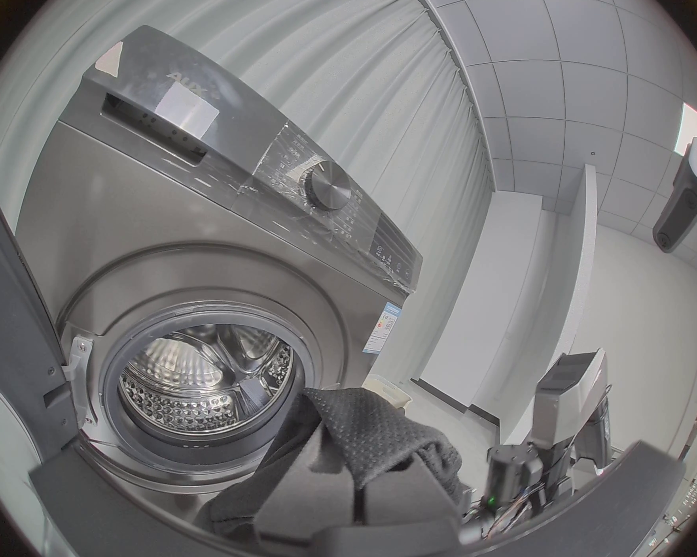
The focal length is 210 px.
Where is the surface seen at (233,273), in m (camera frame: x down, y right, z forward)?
(-0.006, -0.131, 0.218)

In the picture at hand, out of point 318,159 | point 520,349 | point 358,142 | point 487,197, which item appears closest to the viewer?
point 318,159

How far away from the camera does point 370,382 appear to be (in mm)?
1050

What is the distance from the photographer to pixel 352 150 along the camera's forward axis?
86.3 centimetres

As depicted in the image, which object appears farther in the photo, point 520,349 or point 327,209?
point 520,349

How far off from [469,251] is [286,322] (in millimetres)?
2561

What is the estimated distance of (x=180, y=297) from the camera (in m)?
0.18

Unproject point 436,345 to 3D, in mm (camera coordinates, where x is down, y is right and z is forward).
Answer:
(819, 1068, 2305)

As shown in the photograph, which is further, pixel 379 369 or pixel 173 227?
pixel 379 369

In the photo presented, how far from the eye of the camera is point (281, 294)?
0.865ft

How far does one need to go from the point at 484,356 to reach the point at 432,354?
0.61 meters

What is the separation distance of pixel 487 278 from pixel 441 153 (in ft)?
5.43

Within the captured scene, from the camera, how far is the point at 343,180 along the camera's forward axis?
24.8cm

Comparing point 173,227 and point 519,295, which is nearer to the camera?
point 173,227

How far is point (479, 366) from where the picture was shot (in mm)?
1957

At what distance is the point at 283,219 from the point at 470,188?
89.93 inches

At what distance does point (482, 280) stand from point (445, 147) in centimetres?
165.8

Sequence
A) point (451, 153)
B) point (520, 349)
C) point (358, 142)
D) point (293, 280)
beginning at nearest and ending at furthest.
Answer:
1. point (293, 280)
2. point (358, 142)
3. point (451, 153)
4. point (520, 349)

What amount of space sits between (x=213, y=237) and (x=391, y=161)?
43.94 inches

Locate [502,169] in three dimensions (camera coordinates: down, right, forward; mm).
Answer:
(-1463, 2013, 2120)

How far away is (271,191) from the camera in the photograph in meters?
0.20

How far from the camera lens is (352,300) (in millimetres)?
339

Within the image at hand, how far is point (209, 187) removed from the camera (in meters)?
0.17
